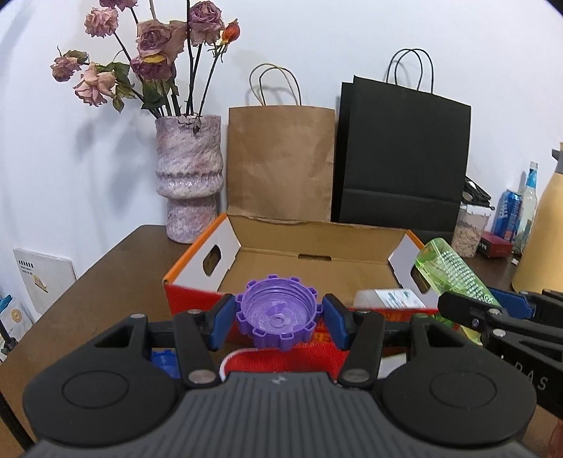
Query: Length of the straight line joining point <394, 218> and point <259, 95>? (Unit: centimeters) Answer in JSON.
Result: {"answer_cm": 36.1}
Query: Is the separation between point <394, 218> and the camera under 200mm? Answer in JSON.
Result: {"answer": false}
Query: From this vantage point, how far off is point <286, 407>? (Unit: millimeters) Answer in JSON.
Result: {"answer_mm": 49}
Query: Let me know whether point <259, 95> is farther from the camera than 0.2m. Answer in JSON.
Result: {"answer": true}
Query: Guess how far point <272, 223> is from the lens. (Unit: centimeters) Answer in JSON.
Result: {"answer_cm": 45.3}
